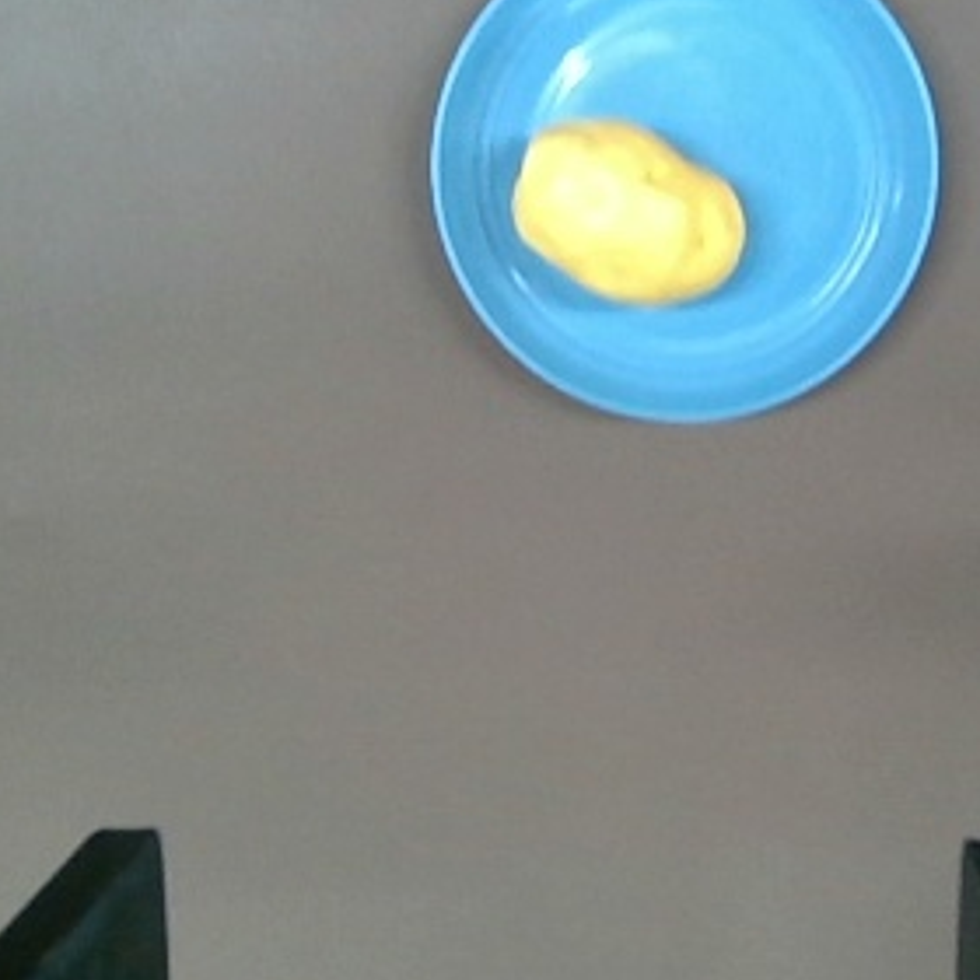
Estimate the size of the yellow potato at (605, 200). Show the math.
Real size: about 9.0 cm
Edge pixels: (530, 151), (726, 279)
Apparent size = sqrt((726 - 530)^2 + (279 - 151)^2) = 234 px
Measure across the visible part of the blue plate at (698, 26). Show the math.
Real size: about 19.9 cm
Edge pixels: (432, 166), (936, 166)
Apparent size = 936 - 432 = 504 px
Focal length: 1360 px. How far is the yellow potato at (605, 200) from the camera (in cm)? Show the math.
Depth = focal length * real size / apparent size = 1360 * 9.0 / 234 = 52.3 cm
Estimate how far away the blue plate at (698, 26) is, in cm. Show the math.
Depth = focal length * real size / apparent size = 1360 * 19.9 / 504 = 53.7 cm
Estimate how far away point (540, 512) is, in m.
0.586
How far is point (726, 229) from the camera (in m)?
0.522
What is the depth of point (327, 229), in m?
0.565
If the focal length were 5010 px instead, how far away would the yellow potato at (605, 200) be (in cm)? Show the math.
Depth = focal length * real size / apparent size = 5010 * 9.0 / 234 = 192.7 cm
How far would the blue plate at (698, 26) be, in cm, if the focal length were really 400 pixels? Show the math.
Depth = focal length * real size / apparent size = 400 * 19.9 / 504 = 15.8 cm
